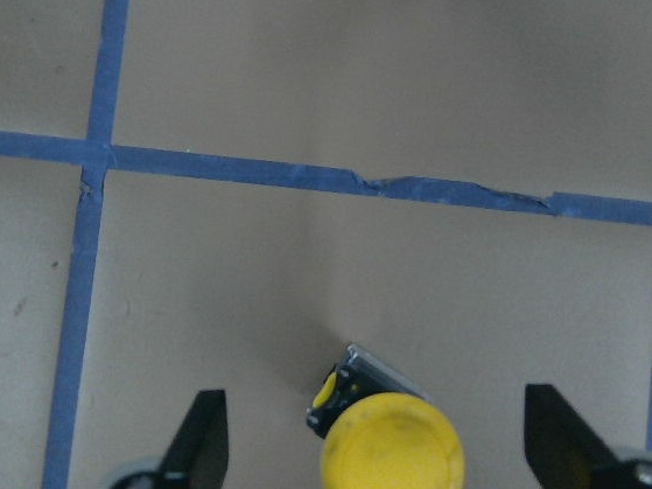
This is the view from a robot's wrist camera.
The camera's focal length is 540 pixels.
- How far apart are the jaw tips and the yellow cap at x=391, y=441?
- 2.1 cm
